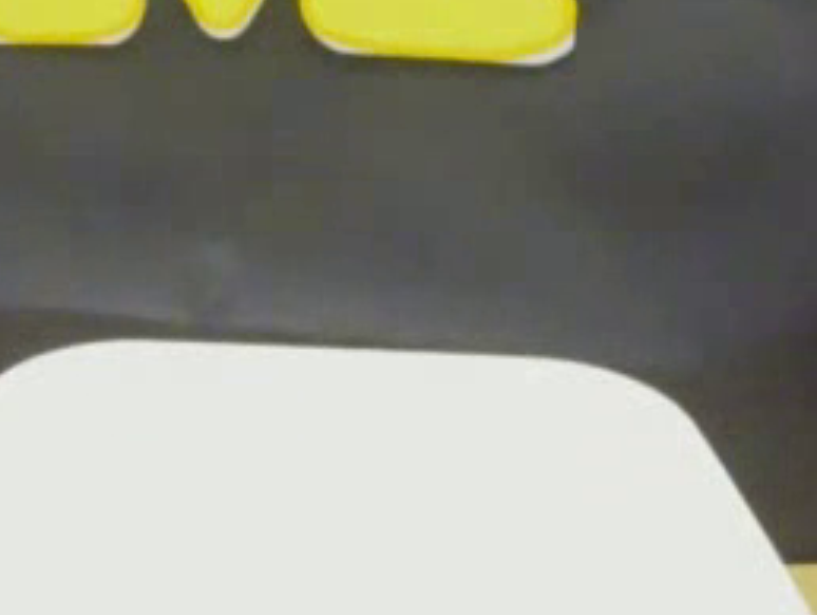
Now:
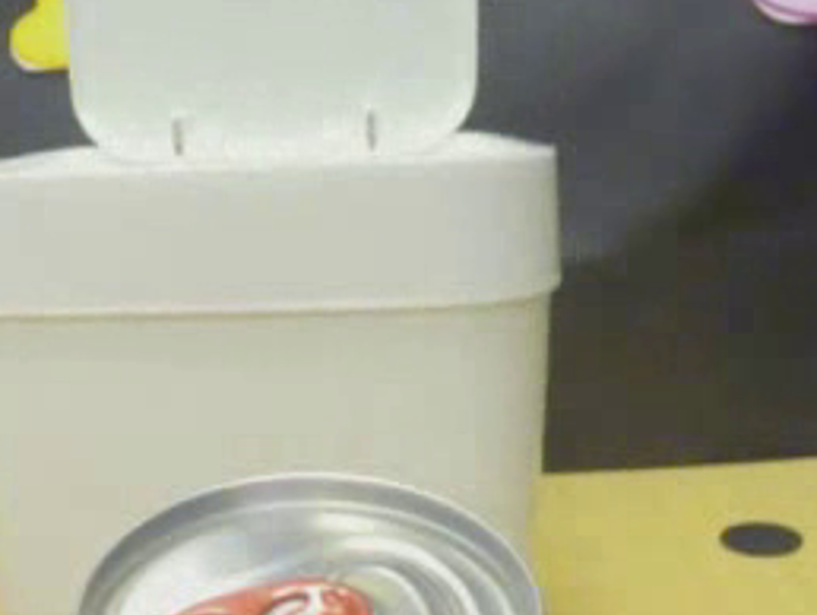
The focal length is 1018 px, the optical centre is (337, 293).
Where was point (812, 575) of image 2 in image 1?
out of view
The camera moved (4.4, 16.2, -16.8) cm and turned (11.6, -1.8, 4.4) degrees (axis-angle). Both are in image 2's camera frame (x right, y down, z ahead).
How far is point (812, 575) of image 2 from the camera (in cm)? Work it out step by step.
In image 1: out of view, so can't triangulate
Depth ≈ 53.2 cm
